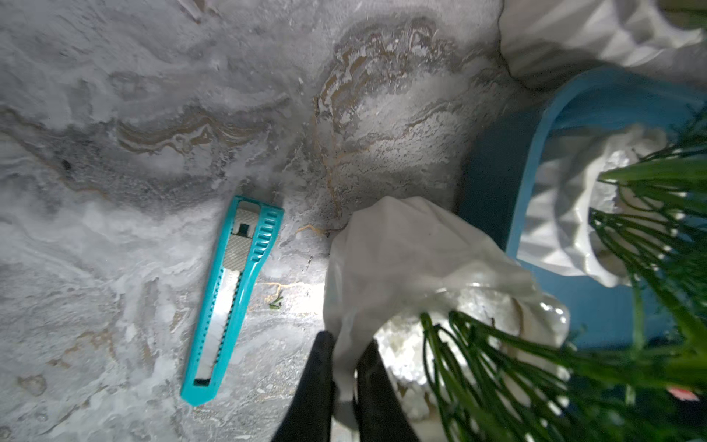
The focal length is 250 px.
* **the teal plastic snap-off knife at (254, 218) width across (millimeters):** 28
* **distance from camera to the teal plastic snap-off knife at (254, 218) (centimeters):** 15
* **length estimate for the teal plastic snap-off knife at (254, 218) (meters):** 0.14
